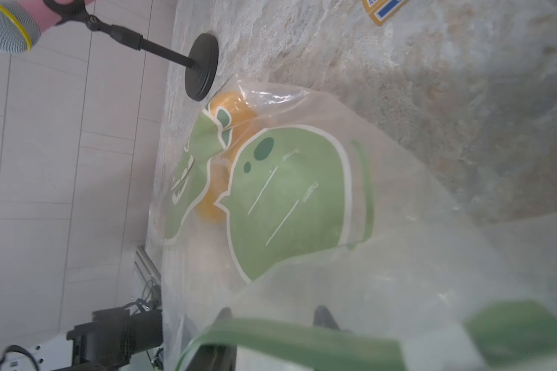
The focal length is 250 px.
**What lateral and vertical jog brings the TCP onto the line toward the orange-yellow pear at column 234, row 105? (in centimetres)**
left: 5.6, then up: 1.6

**Going 60 cm along the direction the fingers point: short of the orange-yellow pear at column 234, row 105 still?**
Nope

